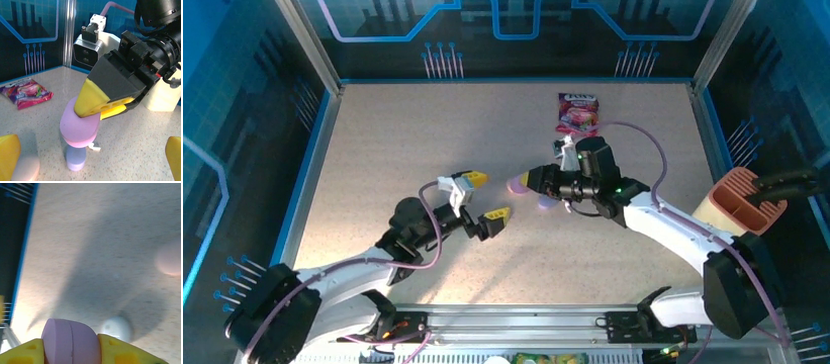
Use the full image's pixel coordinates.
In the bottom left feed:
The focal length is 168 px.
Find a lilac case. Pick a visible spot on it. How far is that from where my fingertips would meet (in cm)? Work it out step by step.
Where the fingertips would meet: at (71, 346), depth: about 9.3 cm
Lilac case: at (70, 344), depth: about 7.1 cm
Forward = object depth - fingertip depth = 7.1 - 9.3 = -2.2 cm
Right of the fingertips: about -0.1 cm
Down from the fingertips: about -0.9 cm
Distance = sqrt(forward^2 + right^2 + down^2) = sqrt((-2.2)^2 + (-0.1)^2 + (-0.9)^2) = 2.4 cm
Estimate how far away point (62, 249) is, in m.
0.437
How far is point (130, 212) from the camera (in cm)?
28.0
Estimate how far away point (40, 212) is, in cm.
58.3
